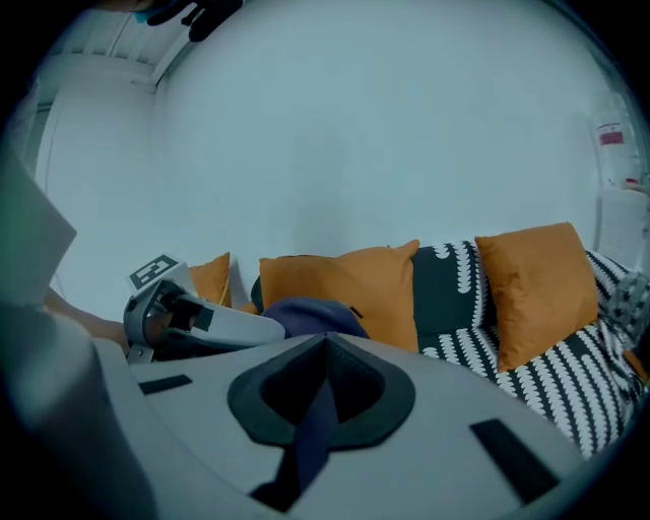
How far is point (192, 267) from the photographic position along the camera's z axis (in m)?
0.77

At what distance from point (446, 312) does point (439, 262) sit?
0.17 metres

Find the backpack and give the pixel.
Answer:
(316, 313)

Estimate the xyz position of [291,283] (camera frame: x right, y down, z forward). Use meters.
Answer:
(-0.103, 0.077, 0.447)

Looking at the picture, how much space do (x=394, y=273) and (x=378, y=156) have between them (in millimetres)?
396

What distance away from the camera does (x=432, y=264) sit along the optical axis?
0.44 m

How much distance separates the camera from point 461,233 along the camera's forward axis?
0.43m

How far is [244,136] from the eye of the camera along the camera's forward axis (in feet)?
1.78

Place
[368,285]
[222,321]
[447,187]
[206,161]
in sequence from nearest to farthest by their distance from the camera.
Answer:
[222,321]
[368,285]
[447,187]
[206,161]

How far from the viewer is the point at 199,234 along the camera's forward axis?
2.539ft

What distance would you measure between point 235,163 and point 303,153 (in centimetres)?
35.5

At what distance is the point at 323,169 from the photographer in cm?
51.3

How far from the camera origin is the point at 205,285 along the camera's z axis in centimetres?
65.3

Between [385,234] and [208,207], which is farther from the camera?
[208,207]

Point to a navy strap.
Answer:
(310, 437)

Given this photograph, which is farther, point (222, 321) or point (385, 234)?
point (385, 234)

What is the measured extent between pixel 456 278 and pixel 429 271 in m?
0.10

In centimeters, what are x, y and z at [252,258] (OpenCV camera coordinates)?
(-37.3, 0.3, 72.9)

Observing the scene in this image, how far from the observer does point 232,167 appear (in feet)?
1.98
